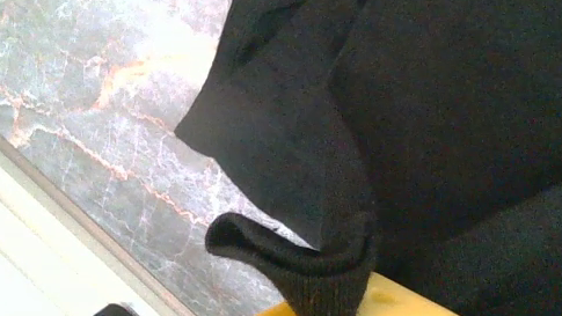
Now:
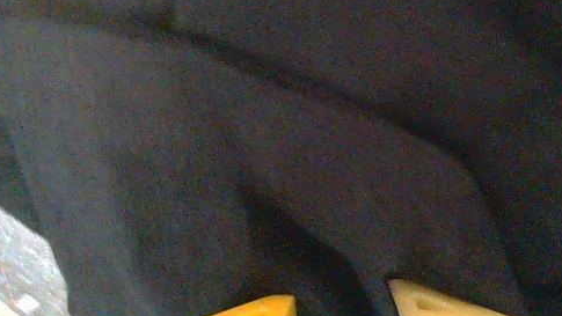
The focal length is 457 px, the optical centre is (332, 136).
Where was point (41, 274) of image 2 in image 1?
[248, 294]
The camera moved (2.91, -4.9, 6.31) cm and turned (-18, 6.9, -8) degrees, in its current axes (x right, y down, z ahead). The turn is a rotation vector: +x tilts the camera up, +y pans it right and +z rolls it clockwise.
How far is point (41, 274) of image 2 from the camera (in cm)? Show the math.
In image 1: (248, 294)
Lens distortion: small
Without the rotation = (248, 294) rotated by (18, -6.9, 8) degrees = (184, 131)
Parallax in x = 184 - 41 = 143 px
Pixels from centre = 184 - 332 = -148 px
Depth = (focal length * move right - pixels from centre * move ahead) / parallax = (457 * 2.91 - (-148) * 6.31) / 143 = (1329.87 - (-933.88)) / 143 = 2263.75 / 143 = 15.8 cm
